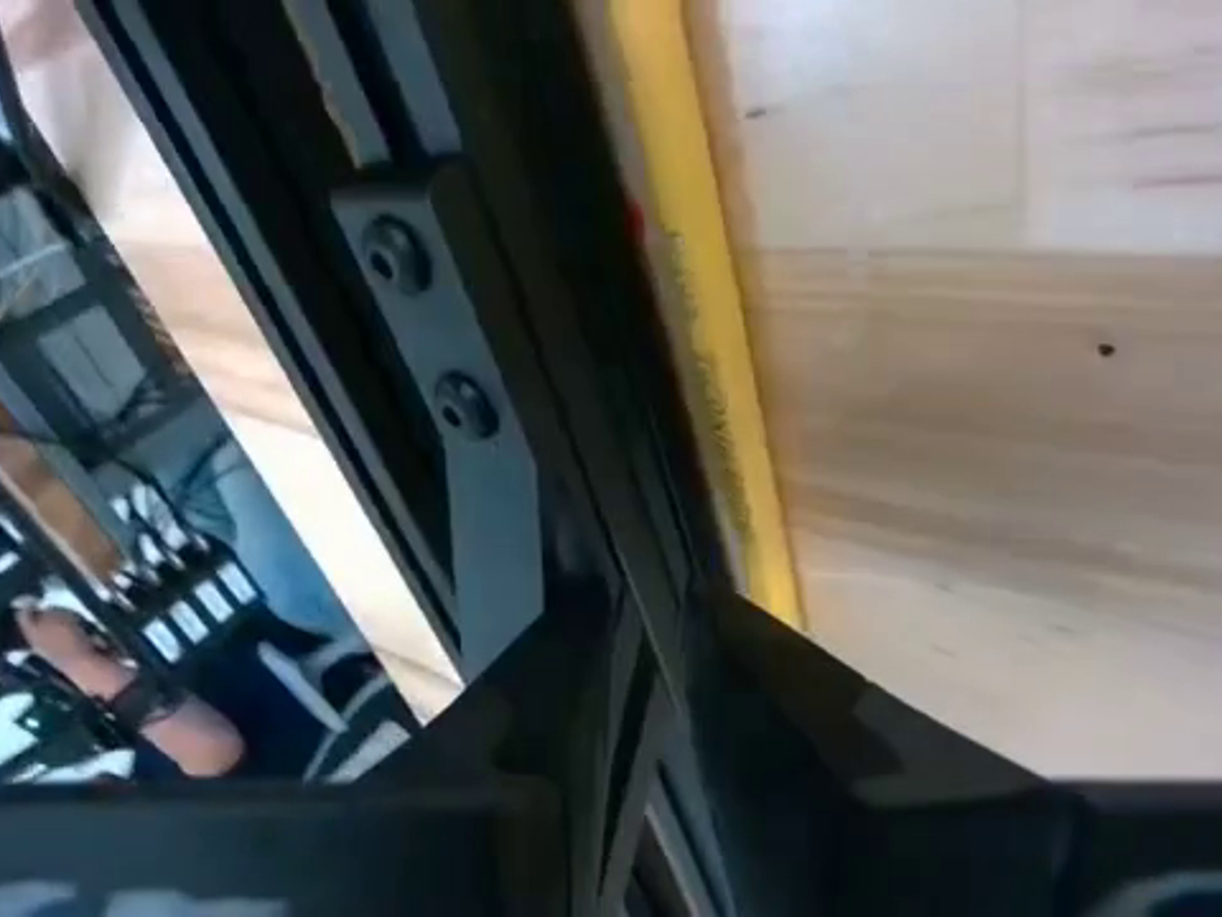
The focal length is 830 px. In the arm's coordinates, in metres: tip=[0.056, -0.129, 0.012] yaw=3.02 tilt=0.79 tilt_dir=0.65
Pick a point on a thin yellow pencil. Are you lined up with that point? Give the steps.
Thin yellow pencil: at (696, 306)
Spot straight below the gripper: (736, 489)
Gap right in the picture ≈ -0.012 m
Gap up in the picture ≈ 0.027 m
Picture right, in the arm's axes = (cos(yaw), sin(yaw)) = (cos(3.02), sin(3.02)) = (-0.993, 0.121)
Picture up, in the arm's axes = (-sin(yaw), cos(yaw)) = (-0.121, -0.993)
Move = gap right × picture right + gap up × picture up = -0.012 × (-0.993, 0.121) + 0.027 × (-0.121, -0.993) = (0.009, -0.028) m
New position = tip + move = (0.056, -0.129) + (0.009, -0.028) = (0.065, -0.157) m
Distance to move = √(0.009² + (-0.028)²) = 0.029 m
Lined up (within 0.02 m)? 0.029 ≥ 0.02, so no
